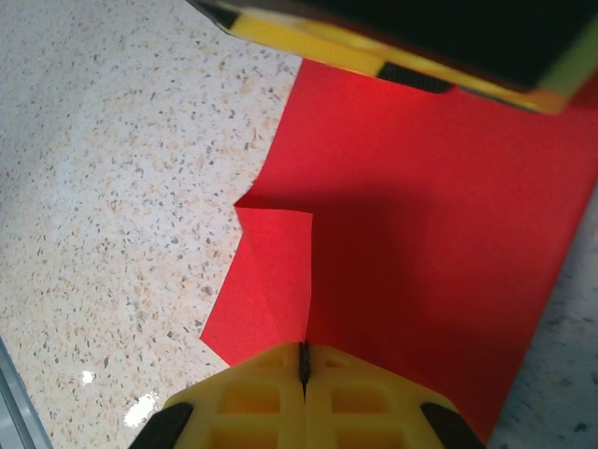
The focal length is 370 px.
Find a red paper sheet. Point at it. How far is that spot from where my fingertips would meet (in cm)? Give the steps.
Where the fingertips would meet: pixel (305, 364), depth ~ 9.3 cm
Red paper sheet: pixel (445, 200), depth ~ 9.9 cm
Forward = object depth - fingertip depth = 9.9 - 9.3 = 0.6 cm
Right of the fingertips ~ 3.8 cm
Down from the fingertips ~ -4.2 cm
Total distance = sqrt(forward**2 + right**2 + down**2) = sqrt(0.6**2 + 3.8**2 + (-4.2)**2) = 5.7 cm
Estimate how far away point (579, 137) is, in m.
0.084
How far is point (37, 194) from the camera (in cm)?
24.0
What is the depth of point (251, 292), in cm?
13.3
